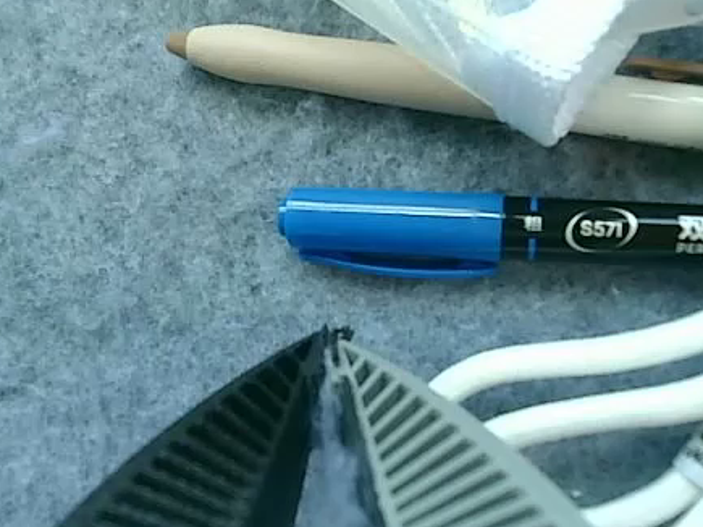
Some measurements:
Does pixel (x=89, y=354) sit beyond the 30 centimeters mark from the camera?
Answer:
No
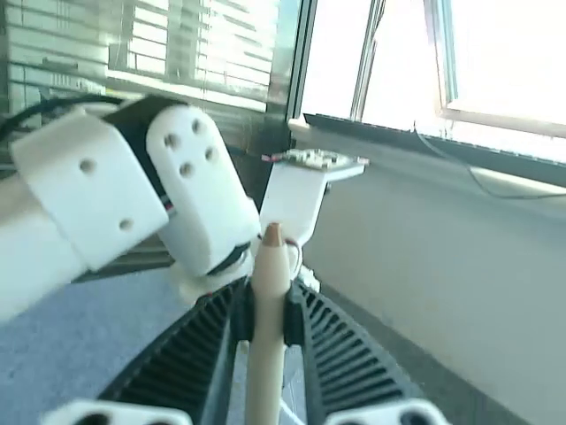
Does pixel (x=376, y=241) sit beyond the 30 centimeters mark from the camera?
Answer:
Yes
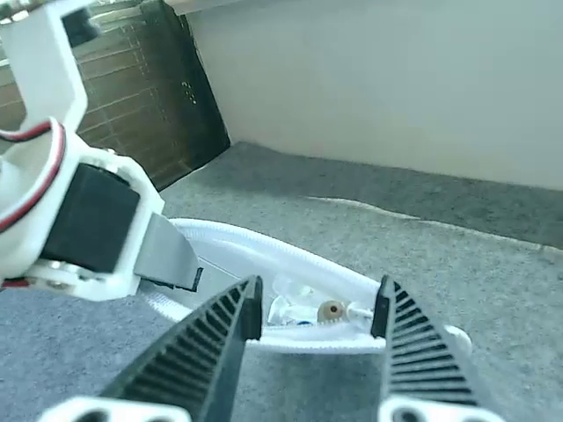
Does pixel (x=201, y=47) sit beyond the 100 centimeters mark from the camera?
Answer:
No
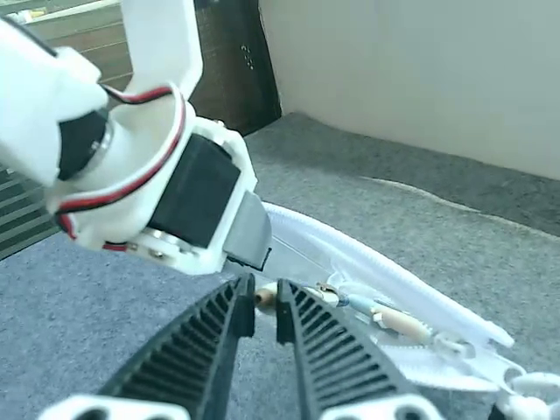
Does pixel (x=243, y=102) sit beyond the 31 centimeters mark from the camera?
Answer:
Yes
